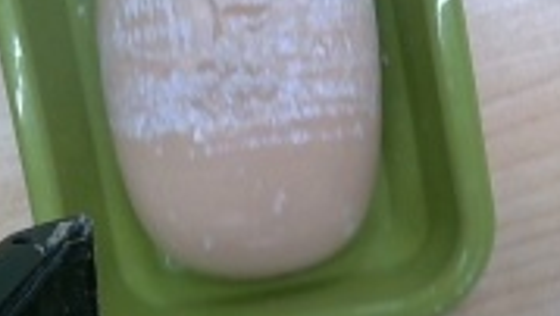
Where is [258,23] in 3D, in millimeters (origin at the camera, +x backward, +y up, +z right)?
(-138, 26, -4)

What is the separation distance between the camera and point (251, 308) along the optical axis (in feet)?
0.474

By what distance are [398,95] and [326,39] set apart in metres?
0.030

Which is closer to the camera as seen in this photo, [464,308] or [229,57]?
[229,57]

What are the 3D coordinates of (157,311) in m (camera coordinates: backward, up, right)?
(-0.154, -0.035, -0.028)

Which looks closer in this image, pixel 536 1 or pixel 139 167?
pixel 139 167

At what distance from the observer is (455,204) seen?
13.6cm

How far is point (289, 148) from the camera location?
137mm

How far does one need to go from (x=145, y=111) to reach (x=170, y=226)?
0.024m

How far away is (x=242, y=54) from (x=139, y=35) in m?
0.021

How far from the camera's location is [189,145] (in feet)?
0.454

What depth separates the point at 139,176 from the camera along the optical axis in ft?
0.464

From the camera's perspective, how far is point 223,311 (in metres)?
0.147

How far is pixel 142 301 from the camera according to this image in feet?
0.507

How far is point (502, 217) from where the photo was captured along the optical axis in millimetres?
166

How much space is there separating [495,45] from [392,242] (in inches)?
2.14

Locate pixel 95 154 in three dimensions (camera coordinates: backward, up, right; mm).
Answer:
(-161, 0, -43)

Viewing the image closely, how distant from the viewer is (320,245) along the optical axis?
0.140 metres

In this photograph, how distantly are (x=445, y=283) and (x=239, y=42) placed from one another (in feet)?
0.207

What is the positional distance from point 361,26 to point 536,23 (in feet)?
0.176

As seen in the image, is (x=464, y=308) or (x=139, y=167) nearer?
(x=139, y=167)
